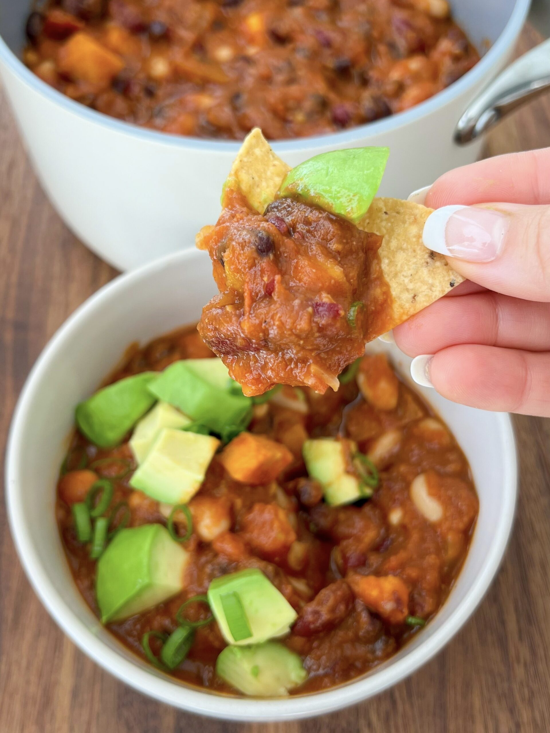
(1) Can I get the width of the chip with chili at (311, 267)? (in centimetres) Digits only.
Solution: 6.5
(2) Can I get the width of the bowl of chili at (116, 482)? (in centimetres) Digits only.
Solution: 14.1
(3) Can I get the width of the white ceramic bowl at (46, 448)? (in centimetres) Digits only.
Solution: 13.9
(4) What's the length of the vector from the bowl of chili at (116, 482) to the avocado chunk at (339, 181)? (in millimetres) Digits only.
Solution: 121
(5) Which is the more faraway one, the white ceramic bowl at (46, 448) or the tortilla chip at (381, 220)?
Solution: white ceramic bowl
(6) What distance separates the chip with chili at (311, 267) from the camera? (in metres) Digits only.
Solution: 0.250
